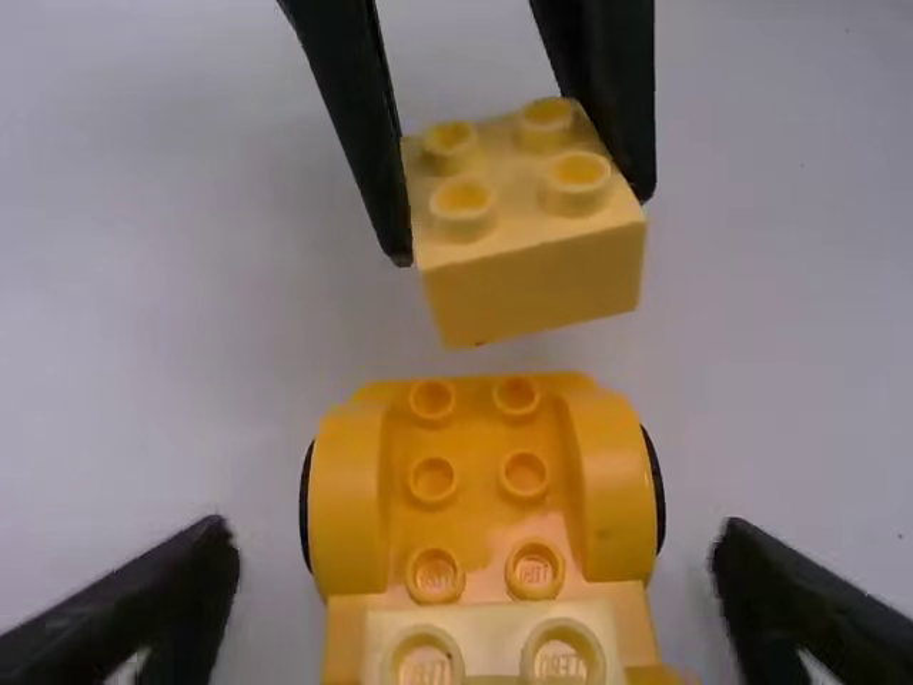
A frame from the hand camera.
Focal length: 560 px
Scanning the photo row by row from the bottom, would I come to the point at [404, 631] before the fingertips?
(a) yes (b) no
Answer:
(a)
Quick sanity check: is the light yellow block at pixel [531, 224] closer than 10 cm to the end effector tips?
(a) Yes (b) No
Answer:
(a)
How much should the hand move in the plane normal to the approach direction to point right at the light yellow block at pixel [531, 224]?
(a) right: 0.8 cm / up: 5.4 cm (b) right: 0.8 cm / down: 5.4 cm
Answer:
(a)
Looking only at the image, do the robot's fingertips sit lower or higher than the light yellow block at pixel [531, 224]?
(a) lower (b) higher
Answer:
(a)
